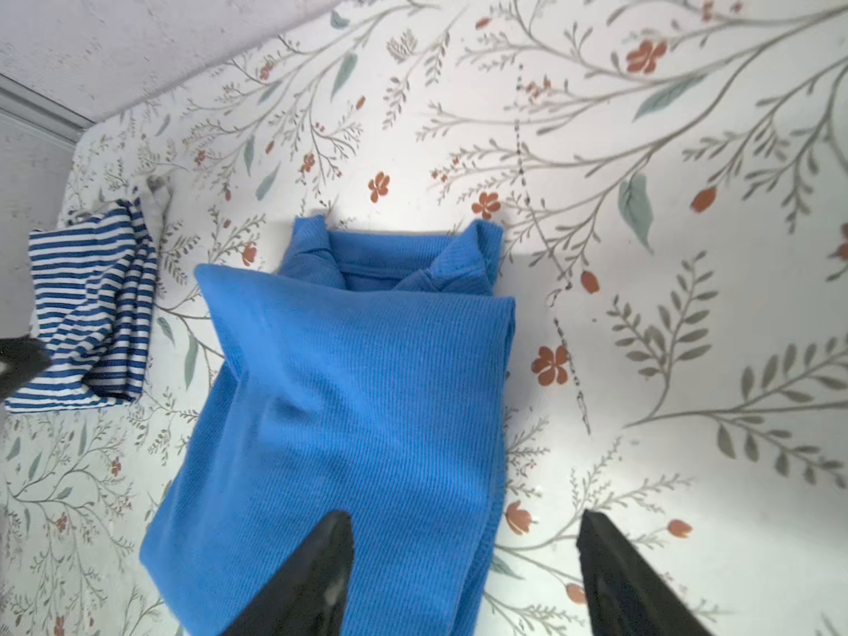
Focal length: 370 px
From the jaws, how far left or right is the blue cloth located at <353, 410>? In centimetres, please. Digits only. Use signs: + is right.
-4.6

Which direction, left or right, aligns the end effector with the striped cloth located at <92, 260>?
left

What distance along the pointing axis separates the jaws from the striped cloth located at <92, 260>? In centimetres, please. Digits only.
25.8

